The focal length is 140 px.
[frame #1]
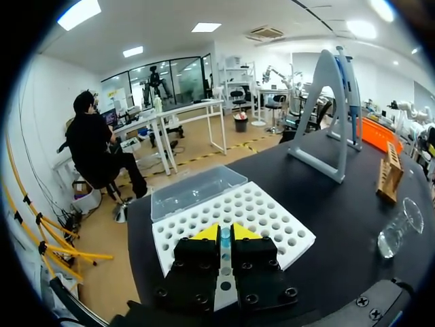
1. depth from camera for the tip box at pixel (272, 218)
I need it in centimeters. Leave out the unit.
13.9
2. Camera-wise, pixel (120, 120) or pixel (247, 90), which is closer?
pixel (120, 120)
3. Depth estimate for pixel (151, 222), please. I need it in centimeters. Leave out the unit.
21.3
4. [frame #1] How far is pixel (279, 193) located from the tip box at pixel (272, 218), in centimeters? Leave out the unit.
11.9
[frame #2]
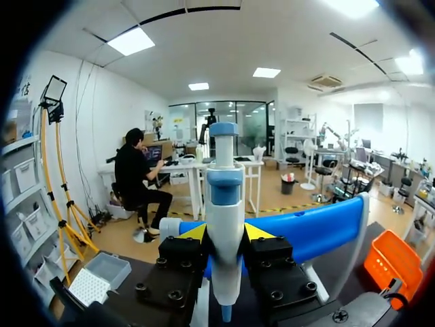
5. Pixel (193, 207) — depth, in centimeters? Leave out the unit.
176.8
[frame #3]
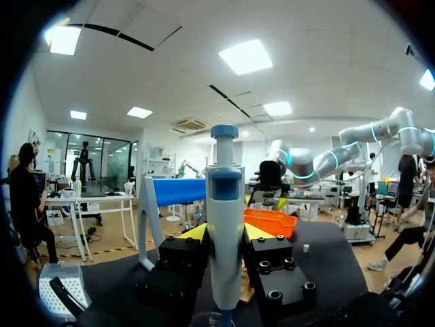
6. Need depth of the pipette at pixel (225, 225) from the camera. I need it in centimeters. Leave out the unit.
8.1
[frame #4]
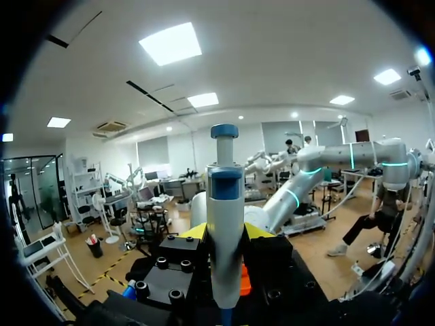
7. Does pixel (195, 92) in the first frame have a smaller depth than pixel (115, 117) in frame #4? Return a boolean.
False
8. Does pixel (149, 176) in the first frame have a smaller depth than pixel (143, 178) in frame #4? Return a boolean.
True
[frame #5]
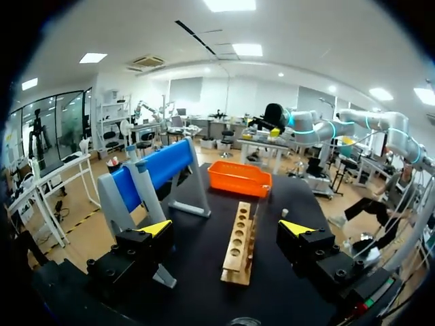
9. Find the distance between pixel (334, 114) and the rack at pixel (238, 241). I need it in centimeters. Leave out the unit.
613.5
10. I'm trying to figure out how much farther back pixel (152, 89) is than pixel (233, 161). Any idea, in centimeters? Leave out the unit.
149.2
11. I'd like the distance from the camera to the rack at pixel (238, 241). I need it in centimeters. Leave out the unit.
31.2
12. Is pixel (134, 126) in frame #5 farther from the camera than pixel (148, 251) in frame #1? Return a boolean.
True
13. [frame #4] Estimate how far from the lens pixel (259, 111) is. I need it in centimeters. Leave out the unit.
376.3
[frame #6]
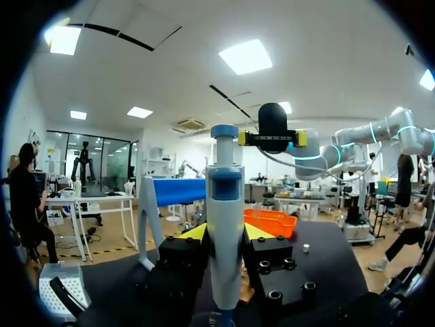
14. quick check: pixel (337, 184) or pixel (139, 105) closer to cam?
pixel (139, 105)
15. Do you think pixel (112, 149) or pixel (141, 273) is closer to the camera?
pixel (141, 273)
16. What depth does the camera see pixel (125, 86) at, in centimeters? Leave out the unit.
191.4
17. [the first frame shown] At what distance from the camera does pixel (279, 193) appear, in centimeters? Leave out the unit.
24.7
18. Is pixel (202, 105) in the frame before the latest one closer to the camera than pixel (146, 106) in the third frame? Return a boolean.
False
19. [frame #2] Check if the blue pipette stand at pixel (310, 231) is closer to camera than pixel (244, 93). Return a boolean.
True
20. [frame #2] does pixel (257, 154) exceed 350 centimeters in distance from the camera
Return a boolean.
False
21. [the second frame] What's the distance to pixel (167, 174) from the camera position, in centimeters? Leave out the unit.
321.2
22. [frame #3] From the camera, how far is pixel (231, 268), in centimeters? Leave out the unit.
8.1
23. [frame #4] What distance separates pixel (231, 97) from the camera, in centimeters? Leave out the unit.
299.7
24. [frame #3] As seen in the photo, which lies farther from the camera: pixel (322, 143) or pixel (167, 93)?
pixel (322, 143)
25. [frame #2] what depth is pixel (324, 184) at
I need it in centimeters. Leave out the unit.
253.3
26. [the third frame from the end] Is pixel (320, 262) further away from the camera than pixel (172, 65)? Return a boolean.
False
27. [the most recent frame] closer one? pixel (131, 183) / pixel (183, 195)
pixel (183, 195)
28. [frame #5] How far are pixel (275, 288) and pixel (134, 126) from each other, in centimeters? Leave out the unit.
339.9
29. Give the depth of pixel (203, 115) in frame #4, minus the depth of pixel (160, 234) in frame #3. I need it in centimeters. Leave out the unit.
337.6
